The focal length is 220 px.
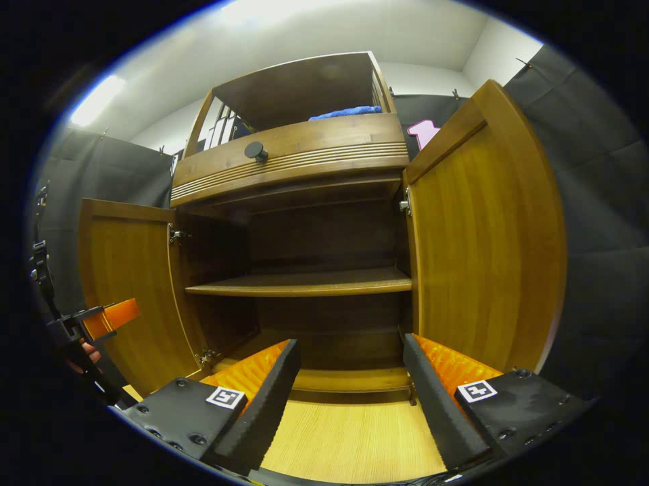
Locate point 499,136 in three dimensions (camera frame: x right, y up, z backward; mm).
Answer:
(128, 95, -103)

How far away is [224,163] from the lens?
0.45 meters

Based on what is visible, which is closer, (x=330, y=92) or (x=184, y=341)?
(x=184, y=341)

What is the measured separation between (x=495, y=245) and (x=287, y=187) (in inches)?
15.54

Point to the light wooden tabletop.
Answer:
(351, 439)

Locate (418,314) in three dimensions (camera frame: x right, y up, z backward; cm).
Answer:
(16.8, -14.8, -34.5)

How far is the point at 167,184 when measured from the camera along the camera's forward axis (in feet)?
3.49

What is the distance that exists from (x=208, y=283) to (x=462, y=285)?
0.68 metres

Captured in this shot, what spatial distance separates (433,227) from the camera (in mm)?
281

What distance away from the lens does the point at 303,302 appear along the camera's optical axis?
0.88 metres

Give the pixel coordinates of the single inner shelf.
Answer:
[303, 283]

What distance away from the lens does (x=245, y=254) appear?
86.2 centimetres

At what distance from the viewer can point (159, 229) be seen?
457 millimetres

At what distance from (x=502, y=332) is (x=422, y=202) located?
24.6cm

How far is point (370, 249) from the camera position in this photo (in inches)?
31.25

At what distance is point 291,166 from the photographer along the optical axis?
0.41 meters

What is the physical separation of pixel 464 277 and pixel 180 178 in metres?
0.67

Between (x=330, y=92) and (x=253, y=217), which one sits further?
(x=253, y=217)

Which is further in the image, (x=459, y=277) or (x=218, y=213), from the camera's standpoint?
(x=218, y=213)
